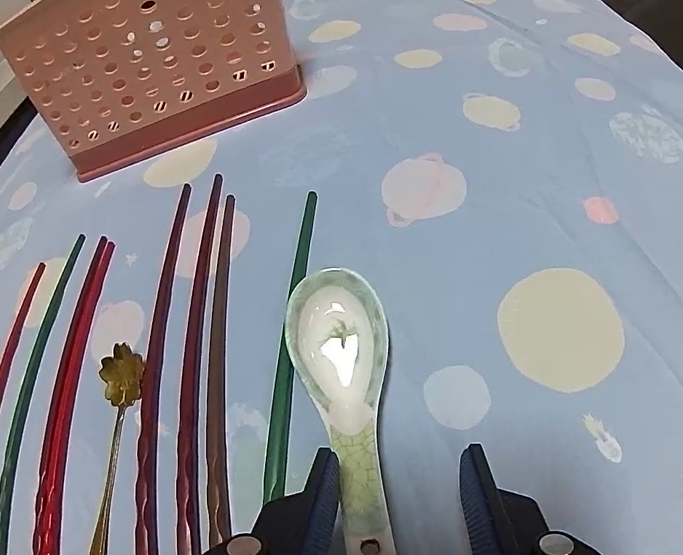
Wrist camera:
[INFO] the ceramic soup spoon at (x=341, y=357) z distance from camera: 16.1 centimeters
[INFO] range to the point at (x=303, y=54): 34.2 centimeters
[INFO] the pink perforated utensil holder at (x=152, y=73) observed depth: 25.1 centimeters
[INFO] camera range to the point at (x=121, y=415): 17.6 centimeters
